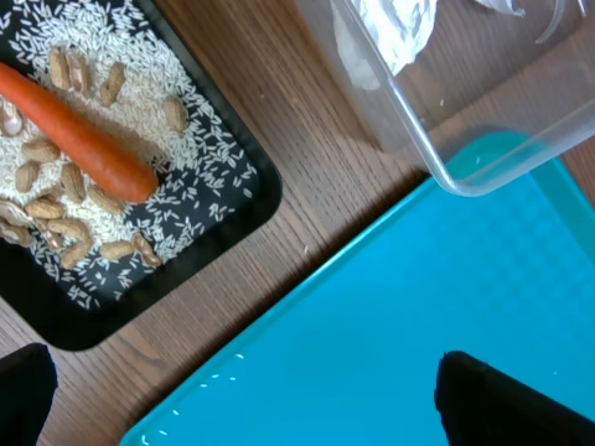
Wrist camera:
- fingertips—the black tray at (73, 327) distance?
(A) 0.228 metres (B) 0.355 metres (C) 0.147 metres (D) 0.094 metres
- A
- Need depth of the teal tray at (491, 276) from the camera.
(A) 0.216 metres (B) 0.310 metres
- B
- Does the carrot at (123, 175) sit on the left-hand side of the gripper in this picture?
(A) Yes (B) No
- A
